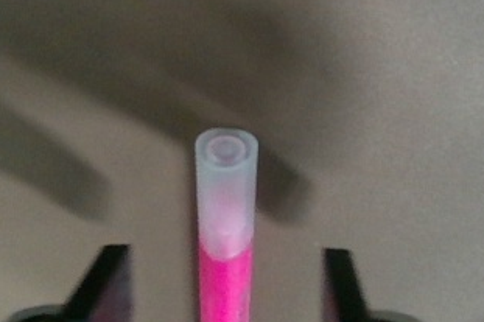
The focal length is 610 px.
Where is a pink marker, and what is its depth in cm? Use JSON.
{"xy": [224, 151], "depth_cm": 14.8}
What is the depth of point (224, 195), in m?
0.152
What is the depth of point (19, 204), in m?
0.169
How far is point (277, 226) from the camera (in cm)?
17.0
